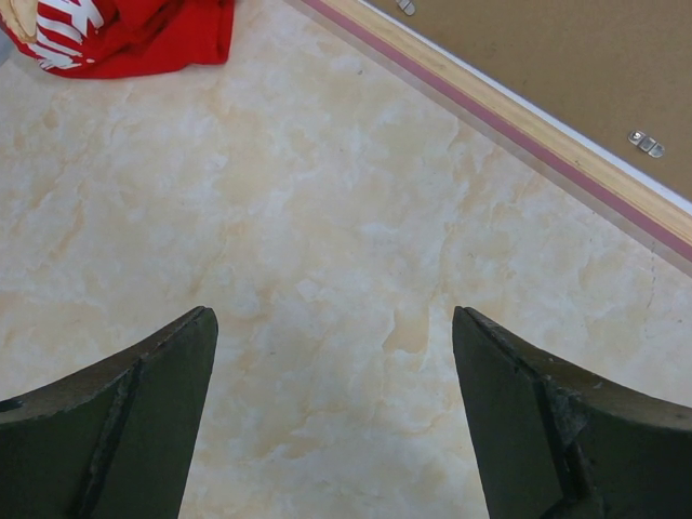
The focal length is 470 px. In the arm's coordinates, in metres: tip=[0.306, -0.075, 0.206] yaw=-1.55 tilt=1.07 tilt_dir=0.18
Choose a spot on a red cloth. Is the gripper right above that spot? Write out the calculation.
Red cloth: pixel (107, 38)
Going straight down, the gripper lands at: (406, 334)
Error right in the picture ≈ -0.231 m
Error up in the picture ≈ 0.239 m
Picture right, in the arm's axes = (cos(yaw), sin(yaw)) = (cos(-1.55), sin(-1.55)) = (0.021, -1.000)
Picture up, in the arm's axes = (-sin(yaw), cos(yaw)) = (1.000, 0.021)
Move = error right × picture right + error up × picture up = -0.231 × (0.021, -1.000) + 0.239 × (1.000, 0.021) = (0.234, 0.236) m
Target = tip + move = (0.306, -0.075) + (0.234, 0.236) = (0.540, 0.161) m
Length of the move = √(0.234² + 0.236²) = 0.332 m
Lined up (within 0.02 m)? 0.332 ≥ 0.02, so no
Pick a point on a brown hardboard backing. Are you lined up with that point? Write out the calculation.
Brown hardboard backing: pixel (664, 69)
Going straight down, the gripper lands at: (406, 334)
Error right in the picture ≈ 0.178 m
Error up in the picture ≈ 0.174 m
Picture right, in the arm's axes = (cos(yaw), sin(yaw)) = (cos(-1.55), sin(-1.55)) = (0.021, -1.000)
Picture up, in the arm's axes = (-sin(yaw), cos(yaw)) = (1.000, 0.021)
Move = error right × picture right + error up × picture up = 0.178 × (0.021, -1.000) + 0.174 × (1.000, 0.021) = (0.178, -0.174) m
Target = tip + move = (0.306, -0.075) + (0.178, -0.174) = (0.484, -0.249) m
Length of the move = √(0.178² + (-0.174)²) = 0.249 m
Lined up (within 0.02 m)? 0.249 ≥ 0.02, so no
